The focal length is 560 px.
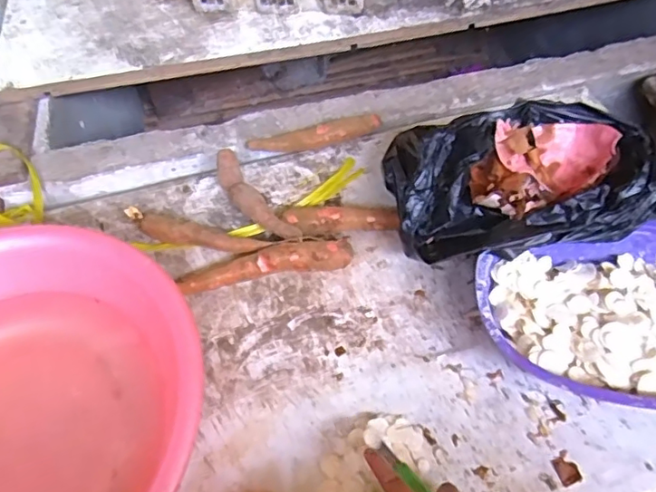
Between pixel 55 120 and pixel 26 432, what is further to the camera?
pixel 55 120

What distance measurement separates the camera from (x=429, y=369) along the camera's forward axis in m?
0.613

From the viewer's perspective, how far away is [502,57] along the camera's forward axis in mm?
1821

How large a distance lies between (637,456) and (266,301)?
414 millimetres

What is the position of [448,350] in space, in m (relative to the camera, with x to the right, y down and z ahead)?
(0.133, 0.115, 0.626)

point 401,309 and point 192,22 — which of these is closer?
point 401,309

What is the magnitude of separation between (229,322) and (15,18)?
29.39 inches

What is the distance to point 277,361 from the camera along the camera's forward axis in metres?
0.628

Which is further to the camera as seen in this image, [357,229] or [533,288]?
[357,229]

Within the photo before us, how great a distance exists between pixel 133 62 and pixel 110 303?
46.2 cm

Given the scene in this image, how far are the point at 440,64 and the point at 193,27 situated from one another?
1.100 metres

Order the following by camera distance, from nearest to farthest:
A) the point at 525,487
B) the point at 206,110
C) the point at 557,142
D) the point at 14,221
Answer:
the point at 525,487 → the point at 557,142 → the point at 14,221 → the point at 206,110

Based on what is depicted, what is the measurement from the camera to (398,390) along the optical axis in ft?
1.967

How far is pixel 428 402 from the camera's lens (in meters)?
0.590

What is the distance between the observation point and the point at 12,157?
791 mm

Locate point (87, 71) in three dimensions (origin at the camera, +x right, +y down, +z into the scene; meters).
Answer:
(-0.390, -0.283, 0.875)

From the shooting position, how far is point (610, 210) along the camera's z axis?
1.997 ft

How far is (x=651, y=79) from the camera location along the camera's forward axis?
861 mm

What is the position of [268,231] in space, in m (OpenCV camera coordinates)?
(-0.078, -0.019, 0.722)

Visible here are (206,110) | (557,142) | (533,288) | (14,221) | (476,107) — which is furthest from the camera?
(206,110)

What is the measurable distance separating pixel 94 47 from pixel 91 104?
23.5 cm

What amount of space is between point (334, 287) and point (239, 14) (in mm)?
573

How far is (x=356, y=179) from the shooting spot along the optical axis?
0.785m
